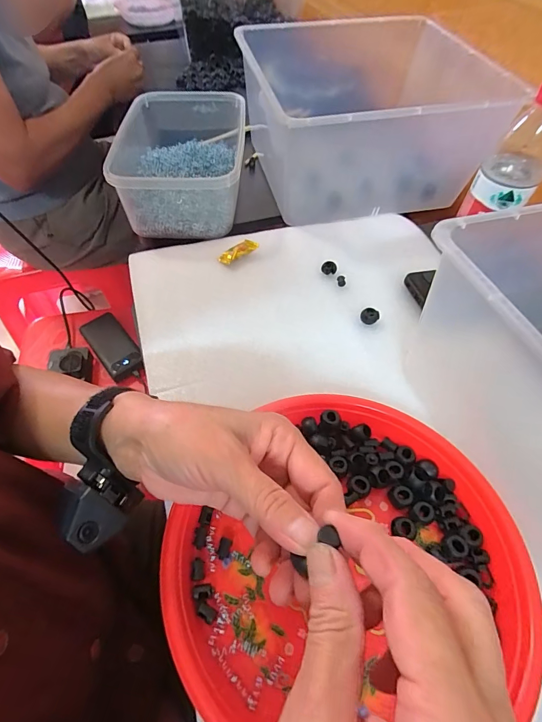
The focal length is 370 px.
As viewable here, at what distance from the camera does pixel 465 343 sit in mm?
382

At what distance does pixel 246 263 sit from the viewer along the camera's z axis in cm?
46.2

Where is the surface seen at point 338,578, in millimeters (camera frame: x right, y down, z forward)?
(25, 84, 145)

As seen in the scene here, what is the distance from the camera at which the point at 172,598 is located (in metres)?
0.239

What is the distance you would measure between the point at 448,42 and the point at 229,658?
0.750 metres

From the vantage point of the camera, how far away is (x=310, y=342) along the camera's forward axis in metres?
0.396

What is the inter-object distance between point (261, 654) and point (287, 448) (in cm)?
14.8

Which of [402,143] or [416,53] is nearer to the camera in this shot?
[402,143]

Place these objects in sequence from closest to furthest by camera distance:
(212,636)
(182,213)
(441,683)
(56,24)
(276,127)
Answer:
1. (441,683)
2. (212,636)
3. (182,213)
4. (276,127)
5. (56,24)

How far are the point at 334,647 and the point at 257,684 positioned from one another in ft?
0.484

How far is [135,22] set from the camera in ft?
2.967

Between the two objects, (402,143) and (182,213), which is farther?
(402,143)

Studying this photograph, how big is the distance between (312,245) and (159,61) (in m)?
0.665

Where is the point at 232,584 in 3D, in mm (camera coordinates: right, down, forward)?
(-28, 158, 260)

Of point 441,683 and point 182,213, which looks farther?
point 182,213

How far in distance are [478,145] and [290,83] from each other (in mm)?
401

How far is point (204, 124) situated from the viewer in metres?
0.659

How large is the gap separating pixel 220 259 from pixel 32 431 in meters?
0.286

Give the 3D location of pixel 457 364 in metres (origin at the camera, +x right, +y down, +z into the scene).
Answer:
(0.178, 0.004, 0.375)

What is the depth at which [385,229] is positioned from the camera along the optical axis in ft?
1.685

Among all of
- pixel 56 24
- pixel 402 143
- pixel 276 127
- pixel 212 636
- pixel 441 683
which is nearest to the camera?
pixel 441 683

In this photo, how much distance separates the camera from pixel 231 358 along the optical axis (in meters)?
0.385

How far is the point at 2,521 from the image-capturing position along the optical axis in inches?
8.84
